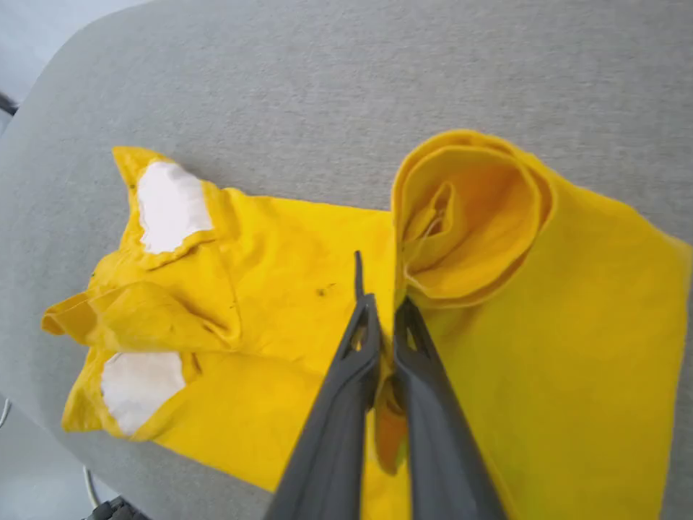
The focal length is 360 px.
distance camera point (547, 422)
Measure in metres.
0.131 m
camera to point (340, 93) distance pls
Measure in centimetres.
24.2 cm
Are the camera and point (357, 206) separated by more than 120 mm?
yes
